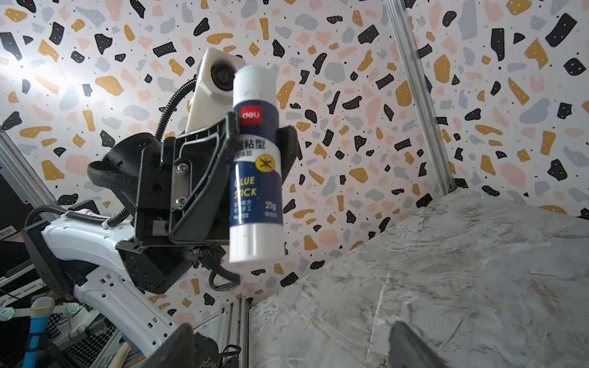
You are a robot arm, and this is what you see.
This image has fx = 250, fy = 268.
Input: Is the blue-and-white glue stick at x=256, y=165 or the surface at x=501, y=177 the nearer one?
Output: The blue-and-white glue stick at x=256, y=165
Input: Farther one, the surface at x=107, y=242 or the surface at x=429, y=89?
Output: The surface at x=429, y=89
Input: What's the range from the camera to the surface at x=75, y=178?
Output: 25.4 in
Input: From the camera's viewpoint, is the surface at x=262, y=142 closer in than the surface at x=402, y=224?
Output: Yes
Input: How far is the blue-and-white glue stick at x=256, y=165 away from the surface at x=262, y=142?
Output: 0.4 in
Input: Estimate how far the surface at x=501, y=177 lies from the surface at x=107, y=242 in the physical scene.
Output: 32.4 in
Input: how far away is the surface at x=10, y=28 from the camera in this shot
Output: 23.0 in
